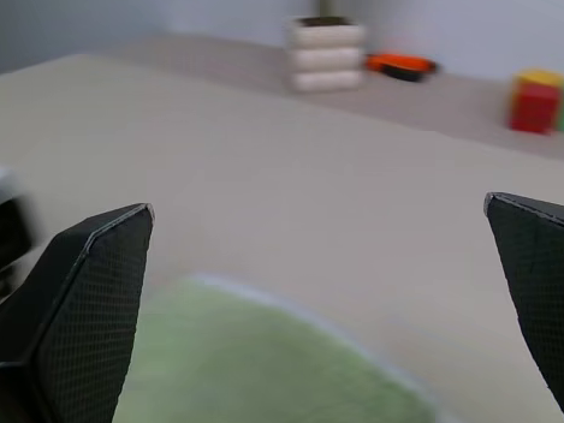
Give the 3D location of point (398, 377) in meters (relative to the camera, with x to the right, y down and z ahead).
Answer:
(0.051, 0.073, 0.213)

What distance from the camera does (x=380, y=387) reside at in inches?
8.31

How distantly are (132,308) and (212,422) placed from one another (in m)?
0.141

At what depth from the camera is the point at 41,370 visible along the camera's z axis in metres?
0.057

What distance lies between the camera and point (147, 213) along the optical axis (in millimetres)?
100

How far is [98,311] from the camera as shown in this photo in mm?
72

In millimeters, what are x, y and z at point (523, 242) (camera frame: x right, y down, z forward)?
(44, 6, 88)

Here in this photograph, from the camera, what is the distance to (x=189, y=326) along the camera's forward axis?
25.4cm

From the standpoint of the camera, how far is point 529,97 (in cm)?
44.6

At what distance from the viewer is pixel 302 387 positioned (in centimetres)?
21.9

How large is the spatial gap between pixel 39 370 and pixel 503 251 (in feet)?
0.277

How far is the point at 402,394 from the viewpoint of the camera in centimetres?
20.5

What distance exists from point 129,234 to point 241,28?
29.73 inches

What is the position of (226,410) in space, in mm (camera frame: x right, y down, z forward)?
(-24, 87, 212)

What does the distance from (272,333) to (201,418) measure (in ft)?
0.182

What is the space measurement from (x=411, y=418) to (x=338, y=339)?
5.3 centimetres

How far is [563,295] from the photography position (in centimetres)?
7.6
